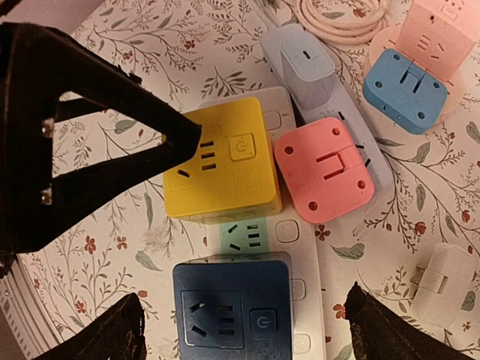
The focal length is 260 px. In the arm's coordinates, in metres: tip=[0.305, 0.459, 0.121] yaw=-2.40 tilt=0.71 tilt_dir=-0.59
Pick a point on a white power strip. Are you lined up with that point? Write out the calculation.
White power strip: at (304, 247)
Going straight down, the gripper lands at: (253, 299)
Offset right in the picture ≈ 0.025 m
Offset up in the picture ≈ 0.022 m
Picture right, in the arm's axes = (cos(yaw), sin(yaw)) = (cos(-2.40), sin(-2.40)) = (-0.737, -0.675)
Picture up, in the arm's axes = (-sin(yaw), cos(yaw)) = (0.675, -0.737)
Move = offset right × picture right + offset up × picture up = 0.025 × (-0.737, -0.675) + 0.022 × (0.675, -0.737) = (-0.004, -0.033) m
New position = tip + move = (0.305, 0.459) + (-0.004, -0.033) = (0.301, 0.426) m
Distance to move = √((-0.004)² + (-0.033)²) = 0.033 m
Lined up (within 0.02 m)? 0.033 ≥ 0.02, so no
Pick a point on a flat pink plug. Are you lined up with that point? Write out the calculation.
Flat pink plug: at (322, 180)
Going straight down, the gripper lands at: (253, 299)
Offset right in the picture ≈ 0.040 m
Offset up in the picture ≈ 0.064 m
Picture right, in the arm's axes = (cos(yaw), sin(yaw)) = (cos(-2.40), sin(-2.40)) = (-0.737, -0.675)
Picture up, in the arm's axes = (-sin(yaw), cos(yaw)) = (0.675, -0.737)
Move = offset right × picture right + offset up × picture up = 0.040 × (-0.737, -0.675) + 0.064 × (0.675, -0.737) = (0.014, -0.074) m
New position = tip + move = (0.305, 0.459) + (0.014, -0.074) = (0.319, 0.385) m
Distance to move = √(0.014² + (-0.074)²) = 0.075 m
Lined up (within 0.02 m)? 0.075 ≥ 0.02, so no
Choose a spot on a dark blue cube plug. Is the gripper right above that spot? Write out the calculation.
Dark blue cube plug: at (232, 307)
Going straight down, the gripper lands at: (253, 299)
Offset right in the picture ≈ -0.010 m
Offset up in the picture ≈ -0.005 m
Picture right, in the arm's axes = (cos(yaw), sin(yaw)) = (cos(-2.40), sin(-2.40)) = (-0.737, -0.675)
Picture up, in the arm's axes = (-sin(yaw), cos(yaw)) = (0.675, -0.737)
Move = offset right × picture right + offset up × picture up = -0.010 × (-0.737, -0.675) + (-0.005) × (0.675, -0.737) = (0.004, 0.010) m
New position = tip + move = (0.305, 0.459) + (0.004, 0.010) = (0.309, 0.469) m
Distance to move = √(0.004² + 0.010²) = 0.011 m
Lined up (within 0.02 m)? 0.011 < 0.02, so yes
